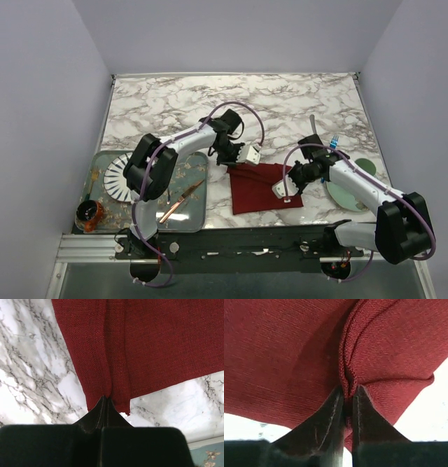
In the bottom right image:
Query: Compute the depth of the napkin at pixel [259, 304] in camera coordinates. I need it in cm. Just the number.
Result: 13.7
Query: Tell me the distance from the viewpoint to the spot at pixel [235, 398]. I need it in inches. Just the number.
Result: 6.2
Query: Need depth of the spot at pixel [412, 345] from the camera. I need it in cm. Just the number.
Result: 17.3
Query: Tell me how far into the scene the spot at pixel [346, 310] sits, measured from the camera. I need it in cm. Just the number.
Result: 15.4
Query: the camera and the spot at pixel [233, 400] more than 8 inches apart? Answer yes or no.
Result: no
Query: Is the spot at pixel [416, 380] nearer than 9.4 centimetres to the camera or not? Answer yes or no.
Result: no
